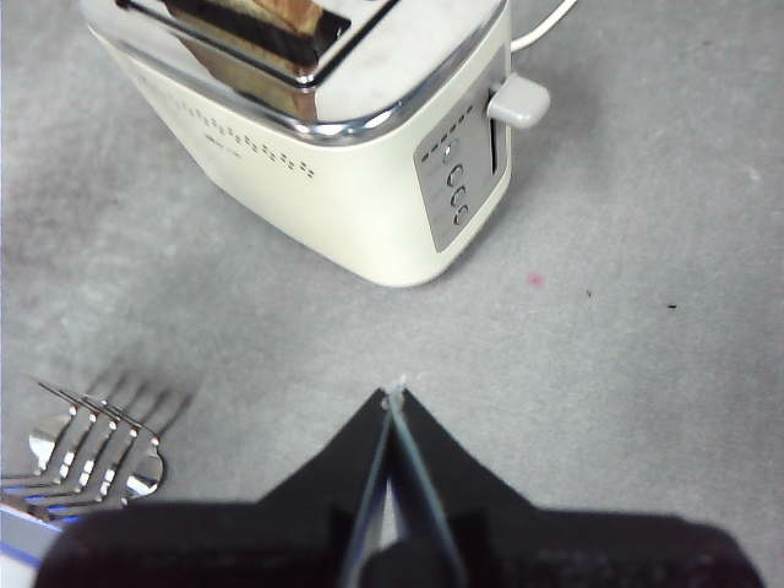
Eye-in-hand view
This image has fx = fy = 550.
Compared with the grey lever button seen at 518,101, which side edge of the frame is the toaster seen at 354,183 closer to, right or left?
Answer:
Left
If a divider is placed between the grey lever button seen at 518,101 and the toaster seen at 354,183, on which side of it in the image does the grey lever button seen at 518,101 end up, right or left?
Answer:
Right
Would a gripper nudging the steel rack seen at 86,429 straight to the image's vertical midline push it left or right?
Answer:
Right
